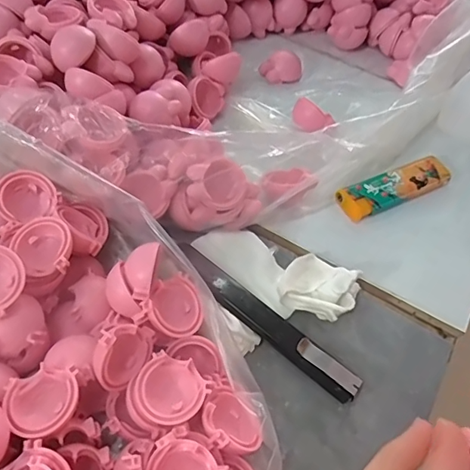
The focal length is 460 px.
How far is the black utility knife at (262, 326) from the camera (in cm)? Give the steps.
Edges: (179, 246), (358, 391)
Physical size across the view ≈ 12.3 cm
Size in the image = √((358 - 179)² + (391 - 246)²) = 230 px
Distance from the camera = focal length × physical size / size in the image = 460 × 12.3 / 230 = 24.6 cm
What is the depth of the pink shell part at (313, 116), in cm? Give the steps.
Edges: (298, 98), (333, 124)
Physical size across the view ≈ 2.9 cm
Size in the image = √((333 - 298)² + (124 - 98)²) = 44 px
Distance from the camera = focal length × physical size / size in the image = 460 × 2.9 / 44 = 30.3 cm
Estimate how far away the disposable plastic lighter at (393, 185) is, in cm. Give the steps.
Edges: (341, 209), (445, 166)
Physical size across the view ≈ 7.3 cm
Size in the image = √((445 - 341)² + (209 - 166)²) = 113 px
Distance from the camera = focal length × physical size / size in the image = 460 × 7.3 / 113 = 29.7 cm
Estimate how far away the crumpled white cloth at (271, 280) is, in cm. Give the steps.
Edges: (191, 243), (356, 302)
Physical size across the view ≈ 9.8 cm
Size in the image = √((356 - 191)² + (302 - 243)²) = 175 px
Distance from the camera = focal length × physical size / size in the image = 460 × 9.8 / 175 = 25.8 cm
